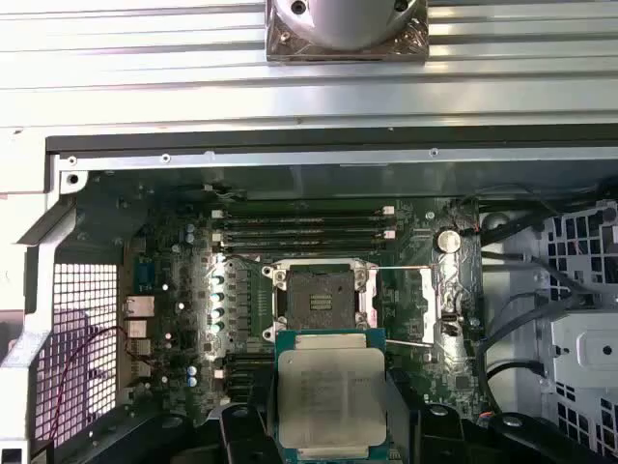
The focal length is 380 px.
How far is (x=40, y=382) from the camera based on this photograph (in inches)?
8.51

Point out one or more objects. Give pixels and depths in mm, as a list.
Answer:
- cpu [330,391]: 154 mm

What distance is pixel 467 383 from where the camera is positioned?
1.080 feet

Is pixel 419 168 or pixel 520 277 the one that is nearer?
pixel 419 168

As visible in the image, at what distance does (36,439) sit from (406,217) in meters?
0.299

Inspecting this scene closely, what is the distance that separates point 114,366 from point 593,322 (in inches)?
13.67

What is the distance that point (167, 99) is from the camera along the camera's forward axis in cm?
37.4

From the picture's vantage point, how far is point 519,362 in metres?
0.337

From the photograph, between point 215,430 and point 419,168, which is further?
point 419,168

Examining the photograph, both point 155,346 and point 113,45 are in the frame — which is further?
point 113,45

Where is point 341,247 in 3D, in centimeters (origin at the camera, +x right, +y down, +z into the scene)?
(3.1, 1.0, 33.9)

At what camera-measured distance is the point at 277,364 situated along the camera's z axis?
15.3 centimetres

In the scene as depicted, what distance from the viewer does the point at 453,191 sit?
326 millimetres

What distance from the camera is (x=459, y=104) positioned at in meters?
0.368

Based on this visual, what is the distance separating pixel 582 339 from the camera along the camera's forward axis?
25.0 cm

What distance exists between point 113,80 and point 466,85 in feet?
1.133

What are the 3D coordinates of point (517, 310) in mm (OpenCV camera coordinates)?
(192, 68, 346)

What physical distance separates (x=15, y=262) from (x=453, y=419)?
0.754ft
